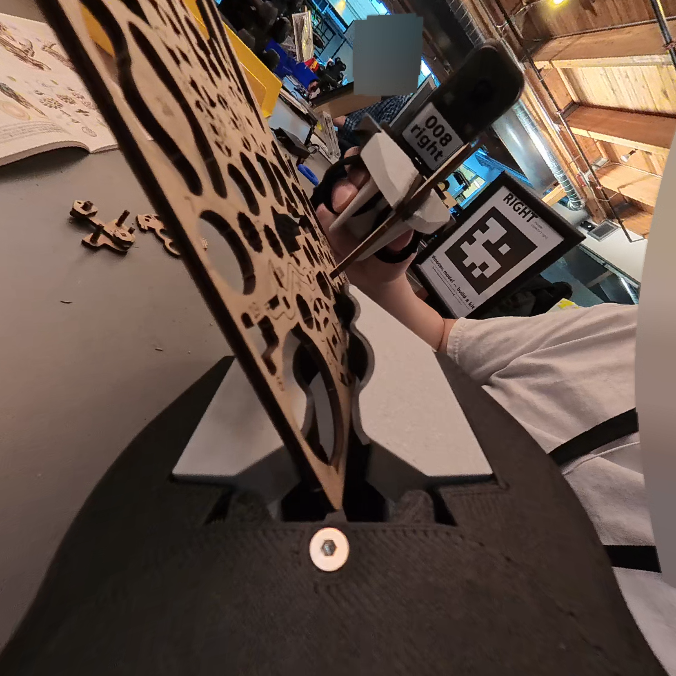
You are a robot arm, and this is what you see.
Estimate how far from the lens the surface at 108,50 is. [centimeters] 36.7 centimeters
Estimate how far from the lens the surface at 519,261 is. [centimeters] 69.9 centimeters
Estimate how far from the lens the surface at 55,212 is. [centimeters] 19.7 centimeters
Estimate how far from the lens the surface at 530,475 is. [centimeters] 6.6 centimeters
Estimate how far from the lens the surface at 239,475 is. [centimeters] 6.6 centimeters
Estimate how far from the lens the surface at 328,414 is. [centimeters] 9.7 centimeters
